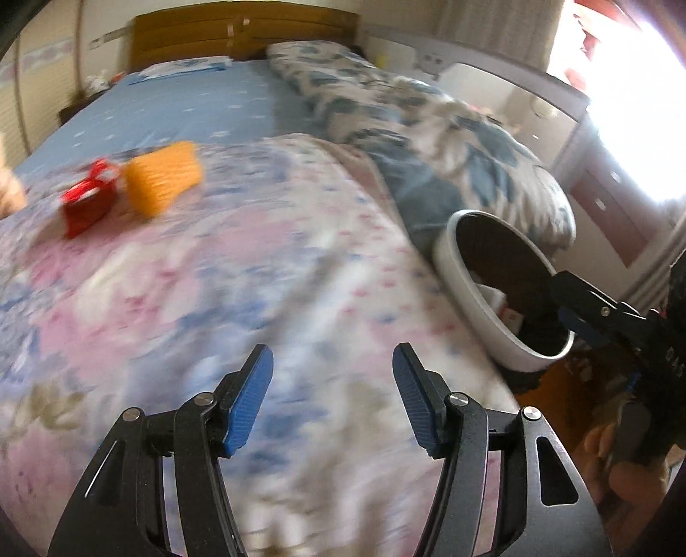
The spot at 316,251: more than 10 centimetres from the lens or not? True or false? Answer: true
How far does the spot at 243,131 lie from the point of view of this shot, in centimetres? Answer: 53.4 centimetres
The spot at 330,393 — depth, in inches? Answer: 5.8 inches
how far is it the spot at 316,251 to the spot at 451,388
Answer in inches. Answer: 5.8 inches
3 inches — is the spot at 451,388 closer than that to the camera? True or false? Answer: false
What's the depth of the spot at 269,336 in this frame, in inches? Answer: 6.4 inches
